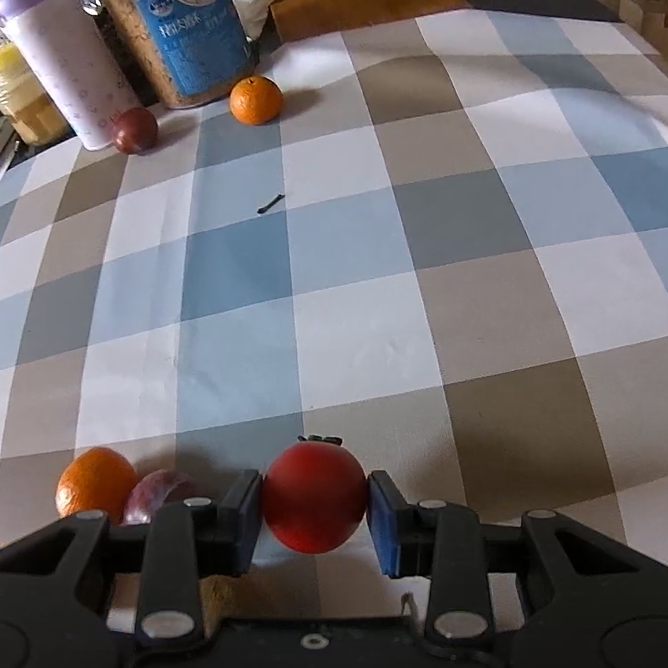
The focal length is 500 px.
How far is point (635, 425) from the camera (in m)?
0.183
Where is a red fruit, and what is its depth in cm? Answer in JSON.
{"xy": [313, 495], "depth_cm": 13.0}
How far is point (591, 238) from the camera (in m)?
0.230
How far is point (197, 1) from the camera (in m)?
0.288
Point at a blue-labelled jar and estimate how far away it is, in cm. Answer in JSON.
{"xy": [181, 14], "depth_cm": 29.1}
